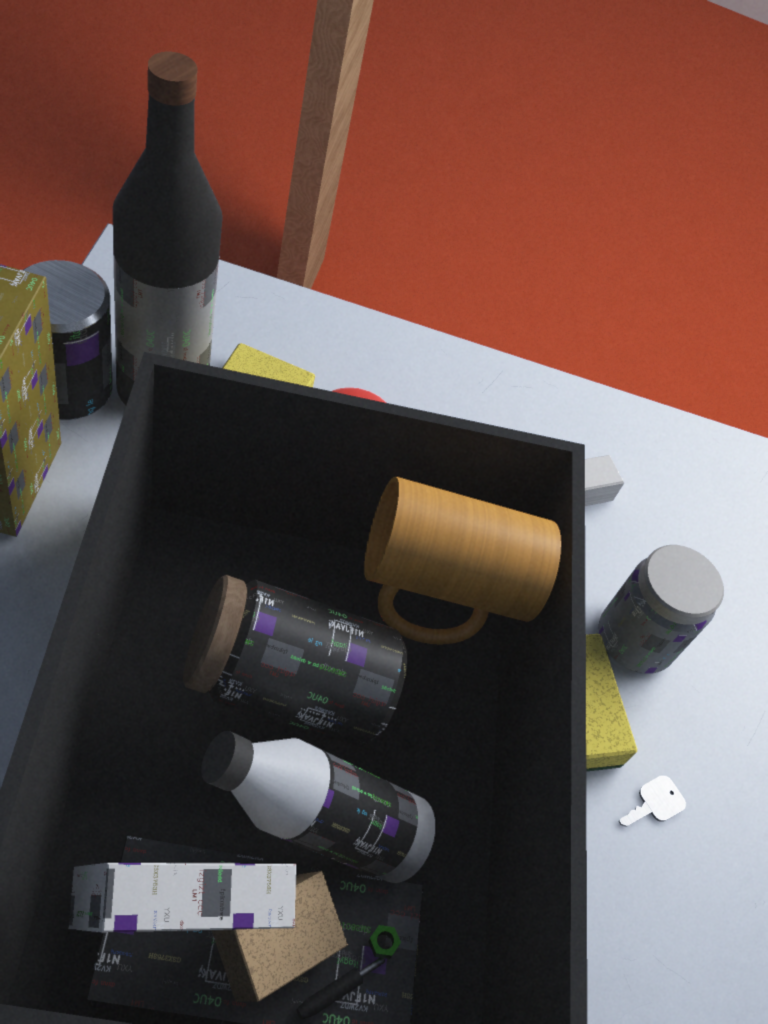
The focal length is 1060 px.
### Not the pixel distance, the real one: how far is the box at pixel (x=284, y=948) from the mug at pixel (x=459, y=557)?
242 mm

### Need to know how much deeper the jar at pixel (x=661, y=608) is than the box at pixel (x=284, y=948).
172 mm

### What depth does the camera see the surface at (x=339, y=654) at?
641 mm

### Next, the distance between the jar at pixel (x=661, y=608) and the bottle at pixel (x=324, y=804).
298 mm

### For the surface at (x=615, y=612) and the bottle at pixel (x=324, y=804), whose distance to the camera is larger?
the surface at (x=615, y=612)

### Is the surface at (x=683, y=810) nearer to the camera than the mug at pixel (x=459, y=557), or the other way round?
the mug at pixel (x=459, y=557)

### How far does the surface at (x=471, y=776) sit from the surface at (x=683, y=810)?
159 mm

